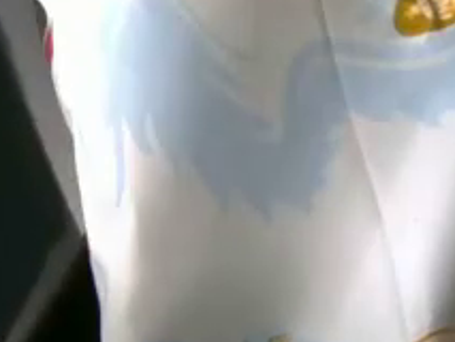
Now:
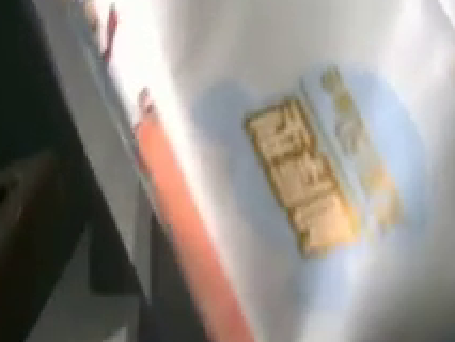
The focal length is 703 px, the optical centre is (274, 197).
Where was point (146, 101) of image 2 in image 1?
moved
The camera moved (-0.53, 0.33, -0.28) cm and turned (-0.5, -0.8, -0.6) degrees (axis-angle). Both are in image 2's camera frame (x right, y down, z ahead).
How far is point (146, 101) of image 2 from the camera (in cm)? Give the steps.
In image 1: it moved, so can't triangulate
Depth ≈ 8.1 cm
